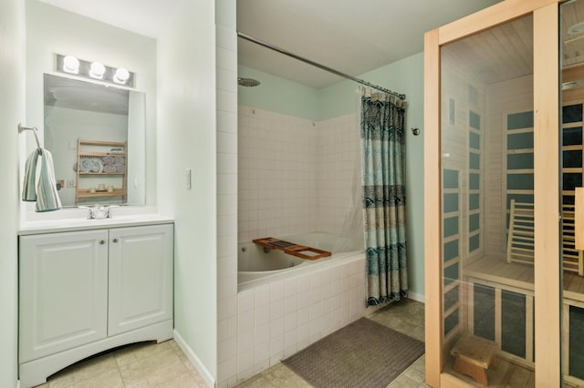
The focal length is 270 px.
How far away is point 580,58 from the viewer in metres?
1.16

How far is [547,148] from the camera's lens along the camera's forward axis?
1.22 metres

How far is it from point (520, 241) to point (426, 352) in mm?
825

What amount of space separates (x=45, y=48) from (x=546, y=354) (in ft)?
12.0

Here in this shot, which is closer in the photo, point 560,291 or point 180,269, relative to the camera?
point 560,291

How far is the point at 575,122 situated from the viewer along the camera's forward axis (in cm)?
116

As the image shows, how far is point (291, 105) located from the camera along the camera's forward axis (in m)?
3.44

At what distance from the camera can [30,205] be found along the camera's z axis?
2010 millimetres

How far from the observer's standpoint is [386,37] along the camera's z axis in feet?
8.04

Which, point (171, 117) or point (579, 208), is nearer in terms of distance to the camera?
point (579, 208)

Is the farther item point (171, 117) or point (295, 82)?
point (295, 82)

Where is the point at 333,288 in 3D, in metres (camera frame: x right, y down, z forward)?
(0.33, 0.76, 2.18)

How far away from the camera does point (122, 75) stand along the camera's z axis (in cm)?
237

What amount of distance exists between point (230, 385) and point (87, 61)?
267cm

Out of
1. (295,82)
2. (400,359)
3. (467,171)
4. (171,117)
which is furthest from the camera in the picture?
(295,82)

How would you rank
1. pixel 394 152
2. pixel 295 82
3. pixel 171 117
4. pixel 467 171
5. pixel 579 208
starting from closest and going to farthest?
1. pixel 579 208
2. pixel 467 171
3. pixel 171 117
4. pixel 394 152
5. pixel 295 82

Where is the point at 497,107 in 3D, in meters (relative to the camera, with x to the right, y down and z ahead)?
(1.05, -0.44, 1.38)

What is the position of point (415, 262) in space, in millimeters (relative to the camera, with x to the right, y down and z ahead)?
(1278, 712, 2816)

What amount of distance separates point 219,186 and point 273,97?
2.03m

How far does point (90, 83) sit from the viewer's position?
7.43 ft

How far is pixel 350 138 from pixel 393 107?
70 cm

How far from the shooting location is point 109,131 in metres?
2.34

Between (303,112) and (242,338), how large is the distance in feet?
9.03
